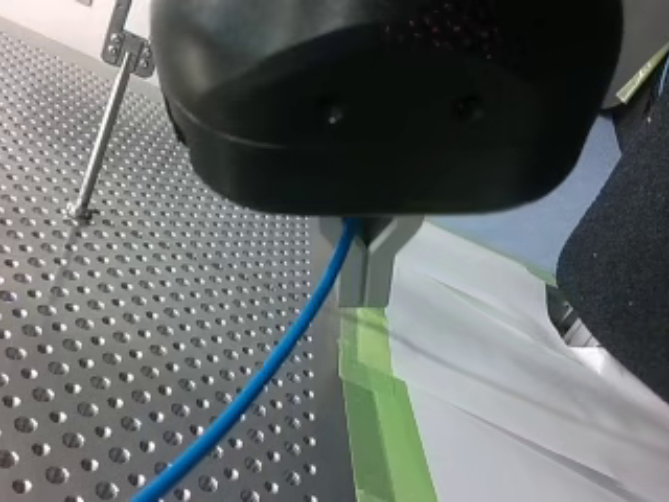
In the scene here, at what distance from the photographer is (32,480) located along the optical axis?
23.7 cm

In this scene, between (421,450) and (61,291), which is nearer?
(61,291)

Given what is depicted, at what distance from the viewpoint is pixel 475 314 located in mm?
639

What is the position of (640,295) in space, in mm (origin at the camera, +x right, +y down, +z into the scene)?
(339, 50, 718)

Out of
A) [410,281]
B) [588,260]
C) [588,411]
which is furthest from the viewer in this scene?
[588,260]

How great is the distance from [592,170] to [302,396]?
938 mm

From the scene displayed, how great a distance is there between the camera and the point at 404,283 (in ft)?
1.981

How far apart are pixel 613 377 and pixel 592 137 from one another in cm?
64.1

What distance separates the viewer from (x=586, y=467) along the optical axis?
0.458 metres

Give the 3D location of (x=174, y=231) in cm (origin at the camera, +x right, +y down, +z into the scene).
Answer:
(-11.9, -1.5, 46.8)

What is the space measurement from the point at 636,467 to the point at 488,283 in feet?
0.938

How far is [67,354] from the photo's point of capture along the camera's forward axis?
303mm

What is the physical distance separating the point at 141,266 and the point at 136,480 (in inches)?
6.76

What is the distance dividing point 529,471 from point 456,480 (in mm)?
77

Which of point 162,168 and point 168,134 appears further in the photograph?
point 168,134

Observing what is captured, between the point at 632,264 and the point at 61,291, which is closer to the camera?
the point at 61,291

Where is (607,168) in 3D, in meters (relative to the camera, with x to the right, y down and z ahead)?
(0.482, -0.146, 1.152)

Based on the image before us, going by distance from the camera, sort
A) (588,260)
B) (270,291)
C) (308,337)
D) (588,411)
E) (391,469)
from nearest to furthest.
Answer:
1. (391,469)
2. (308,337)
3. (270,291)
4. (588,411)
5. (588,260)

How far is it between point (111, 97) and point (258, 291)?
0.159 m

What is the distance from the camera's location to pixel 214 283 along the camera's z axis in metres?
0.430

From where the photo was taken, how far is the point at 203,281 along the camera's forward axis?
42.6 centimetres

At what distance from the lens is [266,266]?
0.489 m

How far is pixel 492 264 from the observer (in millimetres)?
808
